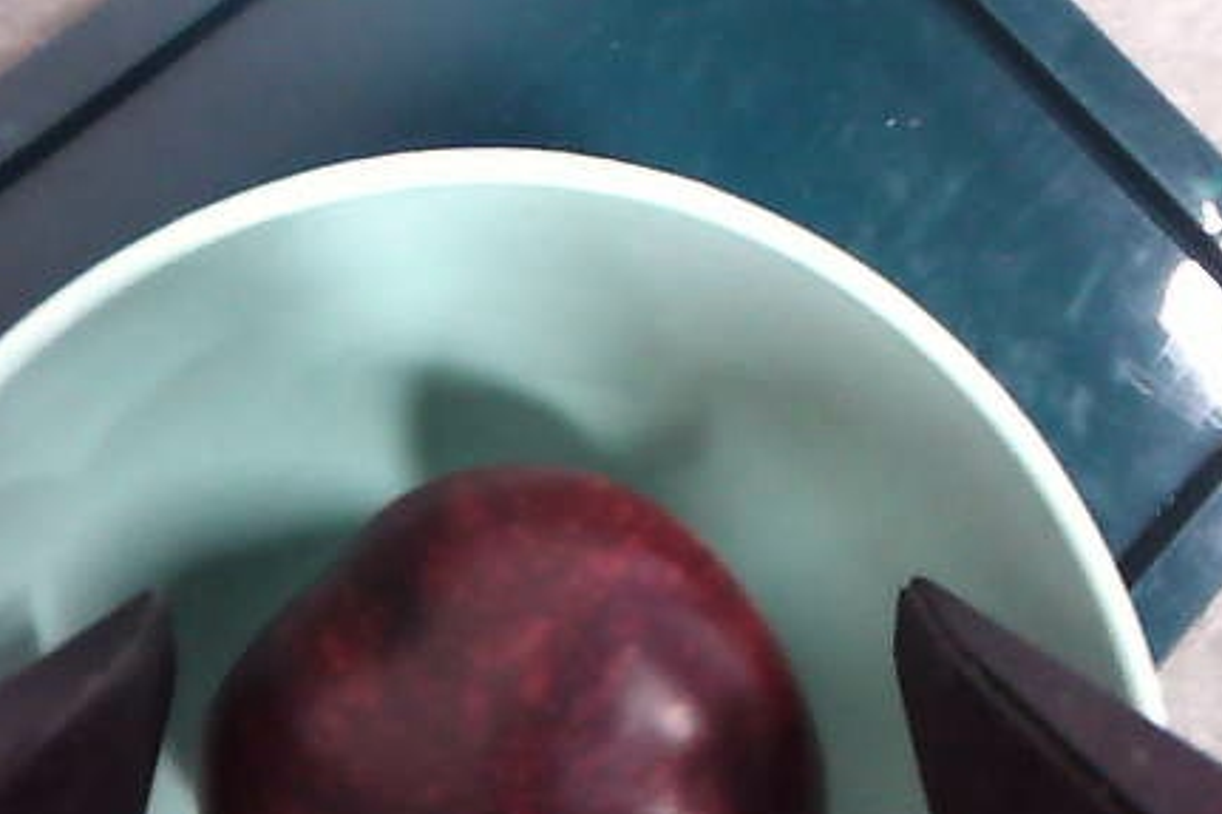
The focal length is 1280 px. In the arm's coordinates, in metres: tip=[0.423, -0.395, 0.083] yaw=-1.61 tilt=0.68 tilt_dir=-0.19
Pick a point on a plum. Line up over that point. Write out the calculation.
Plum: pixel (514, 747)
Spot straight below the gripper: (551, 623)
Error right in the image ~ -0.005 m
Error up in the image ~ -0.011 m
Image right, in the arm's axes = (cos(yaw), sin(yaw)) = (cos(-1.61), sin(-1.61)) = (-0.039, -0.999)
Image up, in the arm's axes = (-sin(yaw), cos(yaw)) = (0.999, -0.039)
Move = error right * image right + error up * image up = -0.005 * (-0.039, -0.999) + (-0.011) * (0.999, -0.039) = (-0.011, 0.005) m
Target = tip + move = (0.423, -0.395) + (-0.011, 0.005) = (0.412, -0.390) m
Length of the move = sqrt((-0.011)**2 + 0.005**2) = 0.012 m
Lined up to begin with (within 0.02 m)? 0.012 < 0.02, so yes
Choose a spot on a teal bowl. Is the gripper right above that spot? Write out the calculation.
Teal bowl: pixel (466, 285)
Spot straight below the gripper: (551, 623)
Error right in the image ~ -0.008 m
Error up in the image ~ 0.037 m
Image right, in the arm's axes = (cos(yaw), sin(yaw)) = (cos(-1.61), sin(-1.61)) = (-0.039, -0.999)
Image up, in the arm's axes = (-sin(yaw), cos(yaw)) = (0.999, -0.039)
Move = error right * image right + error up * image up = -0.008 * (-0.039, -0.999) + 0.037 * (0.999, -0.039) = (0.037, 0.007) m
Target = tip + move = (0.423, -0.395) + (0.037, 0.007) = (0.460, -0.388) m
Length of the move = sqrt(0.037**2 + 0.007**2) = 0.038 m
Lined up (within 0.02 m)? 0.038 >= 0.02, so no
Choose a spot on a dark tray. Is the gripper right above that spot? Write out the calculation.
Dark tray: pixel (803, 4)
Spot straight below the gripper: (551, 623)
Error right in the image ~ 0.044 m
Error up in the image ~ 0.095 m
Image right, in the arm's axes = (cos(yaw), sin(yaw)) = (cos(-1.61), sin(-1.61)) = (-0.039, -0.999)
Image up, in the arm's axes = (-sin(yaw), cos(yaw)) = (0.999, -0.039)
Move = error right * image right + error up * image up = 0.044 * (-0.039, -0.999) + 0.095 * (0.999, -0.039) = (0.093, -0.048) m
Target = tip + move = (0.423, -0.395) + (0.093, -0.048) = (0.516, -0.443) m
Length of the move = sqrt(0.093**2 + (-0.048)**2) = 0.105 m
Lined up (within 0.02 m)? 0.105 >= 0.02, so no
